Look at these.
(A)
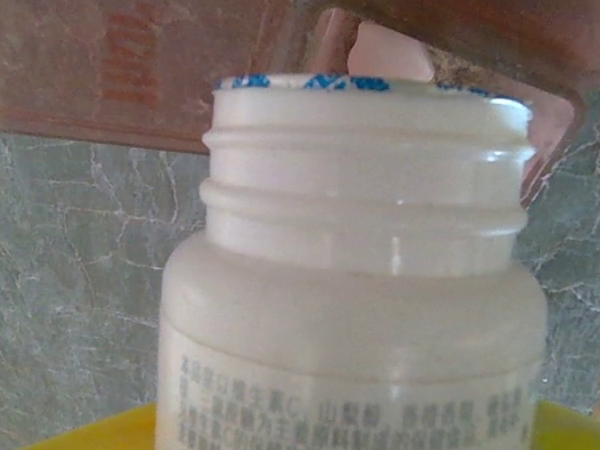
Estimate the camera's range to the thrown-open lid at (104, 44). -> 6.6 cm from the camera.
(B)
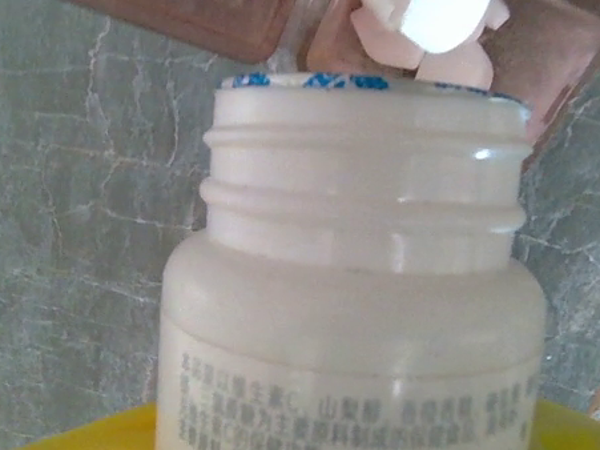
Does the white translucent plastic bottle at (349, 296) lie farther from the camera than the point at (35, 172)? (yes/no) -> No
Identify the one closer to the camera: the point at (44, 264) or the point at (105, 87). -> The point at (105, 87) is closer to the camera.
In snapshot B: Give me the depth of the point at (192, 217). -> It's 11.9 cm away.
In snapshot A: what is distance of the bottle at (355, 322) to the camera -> It's 5.0 cm away.
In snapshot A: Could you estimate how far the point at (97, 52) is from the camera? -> Looks like 6.7 cm.
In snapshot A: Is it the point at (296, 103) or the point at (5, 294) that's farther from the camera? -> My answer is the point at (5, 294).
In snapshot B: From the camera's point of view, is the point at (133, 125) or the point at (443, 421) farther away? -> The point at (133, 125) is the more distant one.
